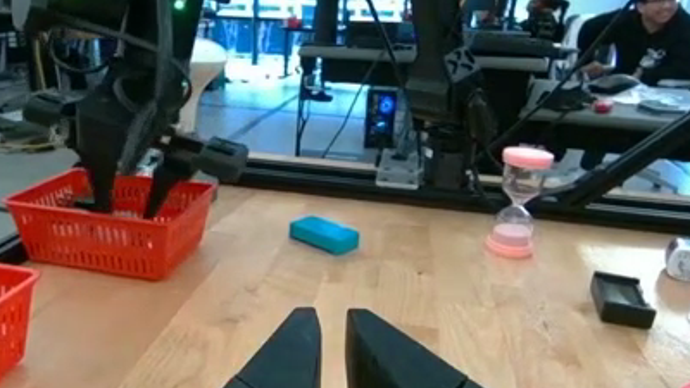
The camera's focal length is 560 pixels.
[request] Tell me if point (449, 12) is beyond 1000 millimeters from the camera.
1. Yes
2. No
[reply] 2
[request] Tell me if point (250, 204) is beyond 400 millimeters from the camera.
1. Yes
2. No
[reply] 1
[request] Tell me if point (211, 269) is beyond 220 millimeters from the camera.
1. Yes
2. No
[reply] 1
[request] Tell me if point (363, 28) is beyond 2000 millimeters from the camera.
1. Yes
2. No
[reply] 2
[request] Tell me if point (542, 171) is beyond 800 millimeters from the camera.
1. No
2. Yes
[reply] 1
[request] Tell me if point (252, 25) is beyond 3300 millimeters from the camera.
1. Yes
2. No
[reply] 1
